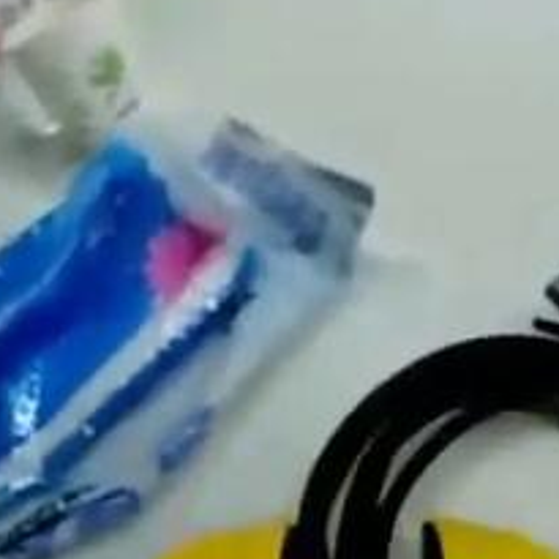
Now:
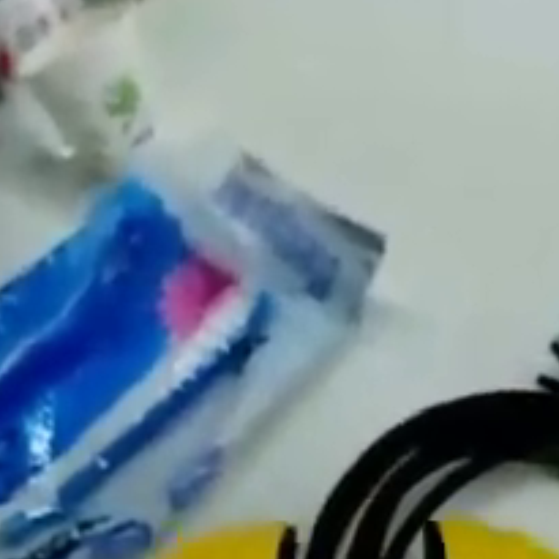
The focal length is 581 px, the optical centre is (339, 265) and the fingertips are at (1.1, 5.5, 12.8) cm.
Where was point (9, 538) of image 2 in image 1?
out of view
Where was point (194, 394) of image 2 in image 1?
[182, 354]
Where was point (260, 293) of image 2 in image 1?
[246, 249]
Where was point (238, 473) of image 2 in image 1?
[228, 432]
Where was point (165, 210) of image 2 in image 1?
[151, 171]
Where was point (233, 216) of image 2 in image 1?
[219, 180]
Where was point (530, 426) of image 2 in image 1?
[526, 375]
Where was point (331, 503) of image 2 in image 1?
[324, 459]
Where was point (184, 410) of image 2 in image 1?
[171, 371]
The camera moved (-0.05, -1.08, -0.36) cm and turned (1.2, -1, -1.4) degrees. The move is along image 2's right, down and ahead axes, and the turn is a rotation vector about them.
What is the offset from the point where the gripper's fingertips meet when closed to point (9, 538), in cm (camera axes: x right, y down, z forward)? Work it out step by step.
Same point in image 1: out of view, so can't triangulate
Estimated depth ~ 14.9 cm
Right of the camera ~ -10.6 cm
Down from the camera ~ 8.8 cm
From the fingertips = (right, down, depth) - fingertips = (-10.6, 8.8, 14.9) - (1.1, 5.5, 12.8) = (-11.7, 3.3, 2.1) cm
Between the fingers? no
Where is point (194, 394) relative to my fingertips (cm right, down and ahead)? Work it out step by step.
Same point in image 1: (182, 354)
Lens distortion: small
Without the rotation = (182, 354) rotated by (-1.2, 1, 1.4) degrees = (190, 362)
Shift in y = 362 - 394 = -32 px
Pixels from centre = 362 - 265 = 97 px
Depth = (focal length * move down - pixels from centre * move ahead) / shift = (581 * (-1.08) - 97 * (-0.36)) / (-32) = (-627.48 - (-34.92)) / (-32) = -592.56 / (-32) = 18.5 cm
Right of the camera ~ -4.8 cm
Down from the camera ~ 4.3 cm
From the fingertips = (right, down, depth) - fingertips = (-4.8, 4.3, 18.5) - (1.1, 5.5, 12.8) = (-5.9, -1.2, 5.7) cm
Between the fingers? no
